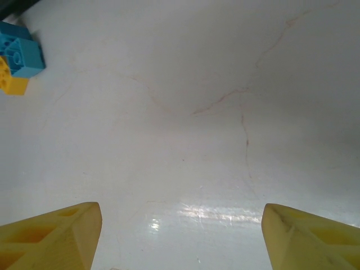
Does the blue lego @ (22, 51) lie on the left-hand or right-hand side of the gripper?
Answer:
left
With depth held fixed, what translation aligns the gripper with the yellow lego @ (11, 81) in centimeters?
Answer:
left 19.6, up 1.4
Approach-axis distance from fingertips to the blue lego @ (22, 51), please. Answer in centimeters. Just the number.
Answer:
17.1
